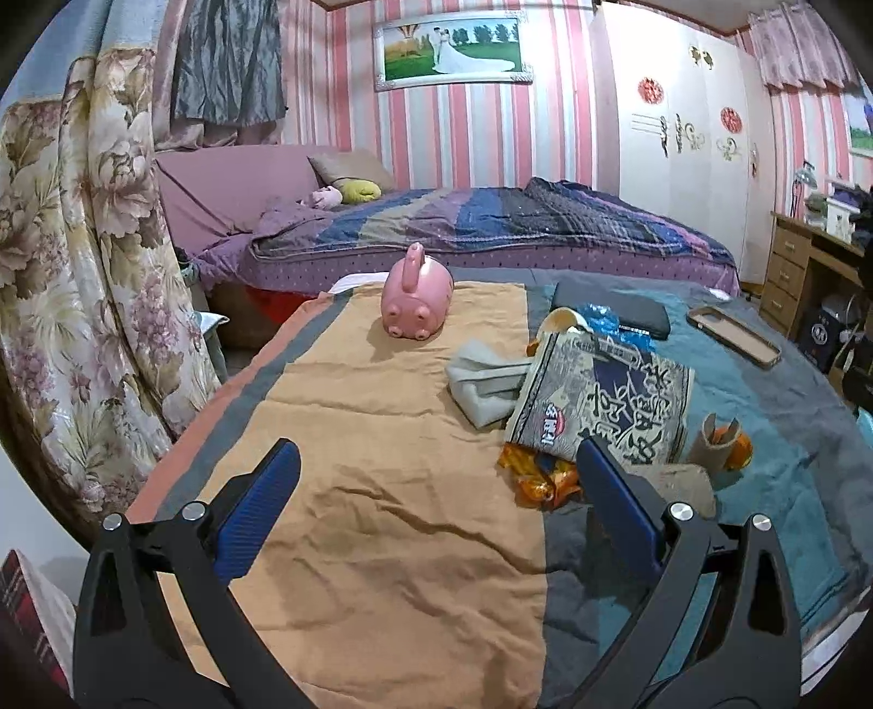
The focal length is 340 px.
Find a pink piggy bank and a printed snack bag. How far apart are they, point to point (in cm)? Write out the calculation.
Pink piggy bank: pixel (418, 304), depth ≈ 33.1 cm
Printed snack bag: pixel (601, 402), depth ≈ 19.6 cm
Difference in the image plane ≈ 14.6 cm
Depth difference = 33.1 - 19.6 = 13.5 cm
Total distance = √(difference in the image plane² + depth difference²) = √(14.6² + 13.5²) = 19.9 cm
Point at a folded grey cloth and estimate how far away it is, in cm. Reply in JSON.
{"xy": [480, 388], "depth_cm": 25.0}
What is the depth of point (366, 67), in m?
2.161
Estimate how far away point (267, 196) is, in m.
1.655
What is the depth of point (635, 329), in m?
0.332
